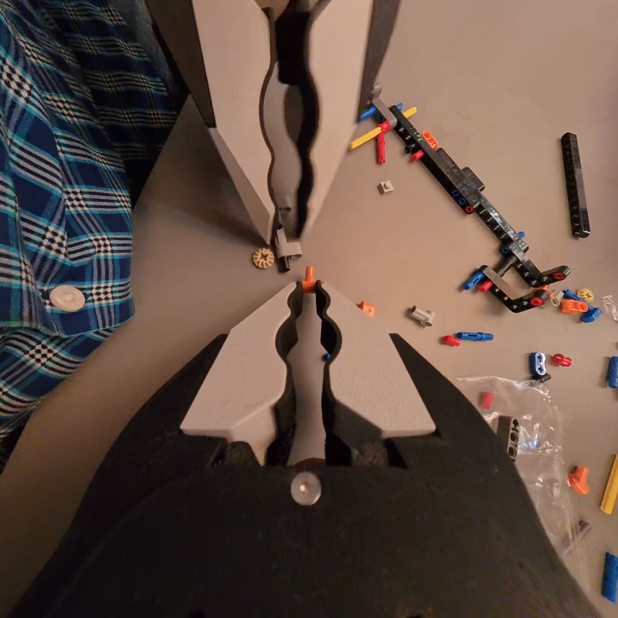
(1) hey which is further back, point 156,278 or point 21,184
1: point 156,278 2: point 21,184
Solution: 1
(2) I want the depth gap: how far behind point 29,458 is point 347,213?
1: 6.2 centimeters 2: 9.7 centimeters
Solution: 1
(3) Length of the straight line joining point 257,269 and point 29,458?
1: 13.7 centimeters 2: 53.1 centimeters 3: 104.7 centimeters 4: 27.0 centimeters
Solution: 1
